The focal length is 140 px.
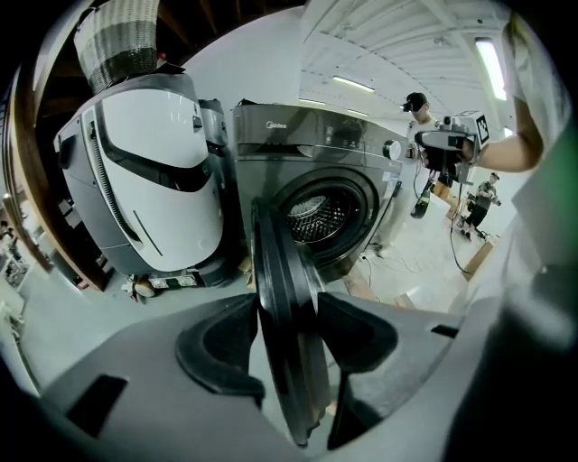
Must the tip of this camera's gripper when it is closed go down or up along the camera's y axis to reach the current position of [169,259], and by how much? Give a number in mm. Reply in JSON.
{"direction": "down", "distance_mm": 87}

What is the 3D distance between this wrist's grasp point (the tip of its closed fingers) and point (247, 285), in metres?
0.808

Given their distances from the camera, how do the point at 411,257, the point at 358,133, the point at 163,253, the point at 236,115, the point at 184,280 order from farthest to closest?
the point at 411,257, the point at 184,280, the point at 163,253, the point at 358,133, the point at 236,115

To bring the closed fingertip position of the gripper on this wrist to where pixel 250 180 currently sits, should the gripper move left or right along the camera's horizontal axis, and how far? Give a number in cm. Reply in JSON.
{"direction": "left", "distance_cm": 11.3}

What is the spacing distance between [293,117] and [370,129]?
235 mm

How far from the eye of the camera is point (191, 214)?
0.493m

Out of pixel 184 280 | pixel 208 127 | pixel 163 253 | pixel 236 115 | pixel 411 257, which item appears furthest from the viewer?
pixel 411 257

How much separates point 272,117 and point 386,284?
1.564 m

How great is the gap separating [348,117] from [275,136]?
0.674ft

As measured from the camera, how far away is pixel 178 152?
14.83 inches

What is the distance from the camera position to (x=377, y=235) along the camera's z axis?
4.984 feet

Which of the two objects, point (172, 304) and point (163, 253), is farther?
point (172, 304)

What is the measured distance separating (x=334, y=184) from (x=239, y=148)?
296 mm

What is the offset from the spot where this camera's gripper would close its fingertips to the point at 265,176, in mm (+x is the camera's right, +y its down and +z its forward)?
(-72, -197, 248)

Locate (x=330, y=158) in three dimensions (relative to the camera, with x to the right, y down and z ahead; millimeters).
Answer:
(117, -198, 350)

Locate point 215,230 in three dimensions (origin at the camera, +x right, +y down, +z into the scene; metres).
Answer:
(-0.380, 0.010, 0.662)

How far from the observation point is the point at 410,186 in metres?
1.006

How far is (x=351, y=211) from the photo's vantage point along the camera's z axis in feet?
1.884

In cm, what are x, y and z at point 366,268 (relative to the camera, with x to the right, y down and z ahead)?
(80.0, 41.0, 126.3)

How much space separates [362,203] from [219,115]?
1303mm

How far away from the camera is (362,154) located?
14.04 inches

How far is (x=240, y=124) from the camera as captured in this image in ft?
0.877

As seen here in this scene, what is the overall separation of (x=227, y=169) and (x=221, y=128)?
0.378 meters

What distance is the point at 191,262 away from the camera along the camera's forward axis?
1.839 ft

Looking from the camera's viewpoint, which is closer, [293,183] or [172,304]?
[293,183]

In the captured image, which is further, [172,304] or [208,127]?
[208,127]

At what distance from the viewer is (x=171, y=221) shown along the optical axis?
17.36 inches
